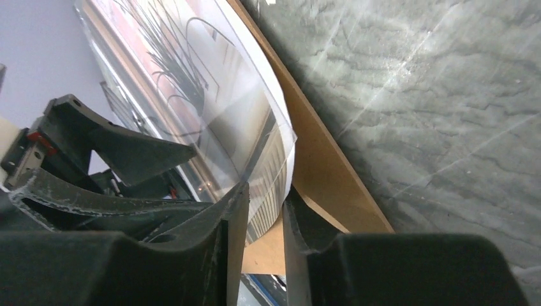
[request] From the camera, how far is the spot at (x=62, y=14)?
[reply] 0.483 meters.
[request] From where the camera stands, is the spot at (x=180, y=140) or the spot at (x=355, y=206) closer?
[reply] The spot at (x=355, y=206).
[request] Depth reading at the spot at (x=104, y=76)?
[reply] 0.549 meters.
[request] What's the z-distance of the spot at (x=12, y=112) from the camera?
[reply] 0.507 meters.
